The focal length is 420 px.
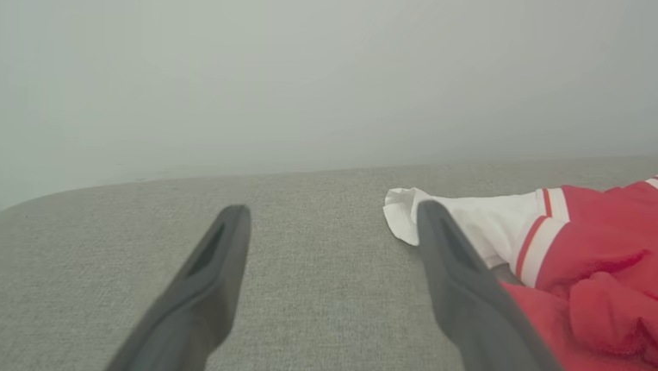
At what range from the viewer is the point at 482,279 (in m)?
0.078

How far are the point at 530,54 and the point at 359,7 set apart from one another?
0.219m

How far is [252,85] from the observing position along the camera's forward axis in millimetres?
558

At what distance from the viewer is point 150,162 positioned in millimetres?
633

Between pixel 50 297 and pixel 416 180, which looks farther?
pixel 416 180

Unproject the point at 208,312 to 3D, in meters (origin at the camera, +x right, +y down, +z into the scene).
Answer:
(-0.022, 0.024, 0.079)

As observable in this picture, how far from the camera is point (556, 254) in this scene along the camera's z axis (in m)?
0.216

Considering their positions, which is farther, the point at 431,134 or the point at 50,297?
the point at 431,134

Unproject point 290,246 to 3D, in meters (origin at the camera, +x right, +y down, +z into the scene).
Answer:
(-0.027, 0.043, 0.300)

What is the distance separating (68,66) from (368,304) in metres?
0.538

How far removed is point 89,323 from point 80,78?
0.431 m

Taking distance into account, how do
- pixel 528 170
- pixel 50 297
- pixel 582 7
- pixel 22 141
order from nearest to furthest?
pixel 50 297 < pixel 528 170 < pixel 582 7 < pixel 22 141

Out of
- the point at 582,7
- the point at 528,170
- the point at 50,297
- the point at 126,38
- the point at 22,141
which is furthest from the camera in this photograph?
the point at 22,141

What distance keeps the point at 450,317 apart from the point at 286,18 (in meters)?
0.492

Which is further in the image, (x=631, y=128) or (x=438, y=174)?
(x=631, y=128)

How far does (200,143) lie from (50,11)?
24.0 centimetres

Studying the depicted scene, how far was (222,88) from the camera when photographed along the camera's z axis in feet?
1.850

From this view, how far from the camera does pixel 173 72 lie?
55.9 centimetres

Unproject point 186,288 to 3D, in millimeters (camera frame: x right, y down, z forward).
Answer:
(-26, 19, 80)

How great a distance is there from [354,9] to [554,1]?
9.28 inches

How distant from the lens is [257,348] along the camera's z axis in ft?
0.739

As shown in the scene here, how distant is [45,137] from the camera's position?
626 millimetres

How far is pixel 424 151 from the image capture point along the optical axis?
58.4 centimetres
